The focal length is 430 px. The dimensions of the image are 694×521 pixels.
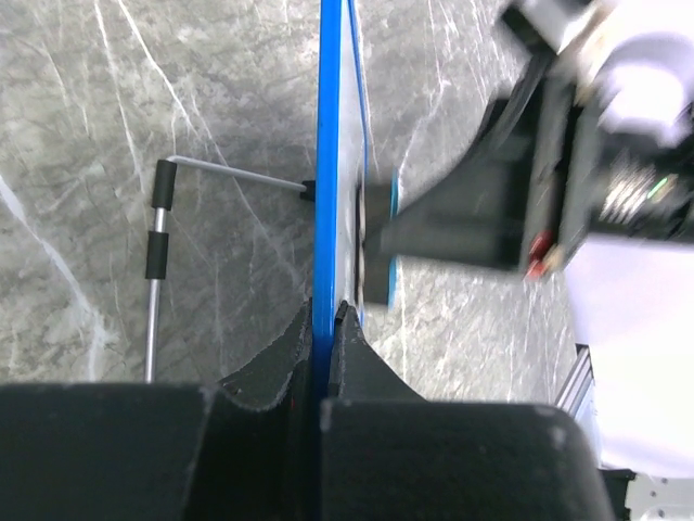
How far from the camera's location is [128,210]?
224mm

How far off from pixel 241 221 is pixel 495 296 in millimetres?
360

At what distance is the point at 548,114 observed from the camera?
18.5 centimetres

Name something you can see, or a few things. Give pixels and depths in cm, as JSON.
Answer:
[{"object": "thin metal leg", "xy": [158, 255], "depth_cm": 23.4}]

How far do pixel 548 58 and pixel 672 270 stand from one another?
618mm

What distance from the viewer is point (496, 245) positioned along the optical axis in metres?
0.201

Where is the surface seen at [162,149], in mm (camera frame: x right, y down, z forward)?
(-103, -64, 237)

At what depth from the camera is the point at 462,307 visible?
0.467m

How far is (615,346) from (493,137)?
718mm

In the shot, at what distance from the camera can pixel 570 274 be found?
724mm

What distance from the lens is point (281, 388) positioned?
7.6cm

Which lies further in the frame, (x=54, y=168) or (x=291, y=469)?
(x=54, y=168)

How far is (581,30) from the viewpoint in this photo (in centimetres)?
19.0

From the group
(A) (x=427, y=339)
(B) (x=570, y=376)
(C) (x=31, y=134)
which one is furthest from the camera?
(B) (x=570, y=376)

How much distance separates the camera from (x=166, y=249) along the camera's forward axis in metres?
0.238

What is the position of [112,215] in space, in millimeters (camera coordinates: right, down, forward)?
(-121, -25, 219)

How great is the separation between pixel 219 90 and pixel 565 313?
656 millimetres

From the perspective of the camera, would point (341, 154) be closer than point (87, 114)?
Yes
